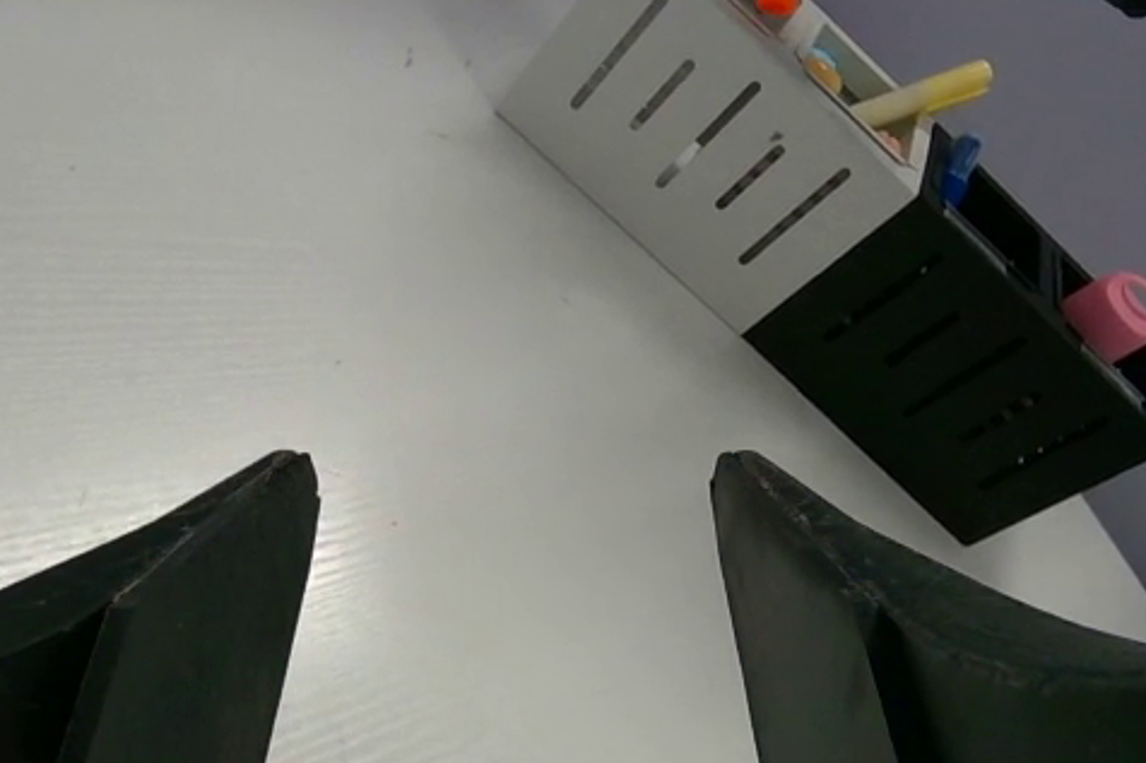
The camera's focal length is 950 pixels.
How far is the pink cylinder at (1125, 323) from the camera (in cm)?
48.7
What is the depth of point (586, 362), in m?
0.450
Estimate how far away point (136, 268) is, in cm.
33.3
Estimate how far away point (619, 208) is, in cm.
52.3
